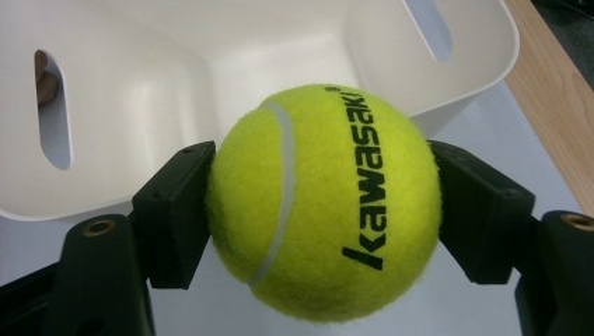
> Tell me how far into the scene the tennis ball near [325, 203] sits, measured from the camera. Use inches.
I'd say 2.7 inches.
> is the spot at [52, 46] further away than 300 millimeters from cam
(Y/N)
N
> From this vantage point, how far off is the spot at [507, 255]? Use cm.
7.5 centimeters.
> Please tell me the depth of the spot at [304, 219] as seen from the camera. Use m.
It's 0.070 meters away.
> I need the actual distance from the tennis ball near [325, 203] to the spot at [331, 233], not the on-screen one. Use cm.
Straight line: 0.7 centimeters.
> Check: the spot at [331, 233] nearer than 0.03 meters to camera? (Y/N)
N
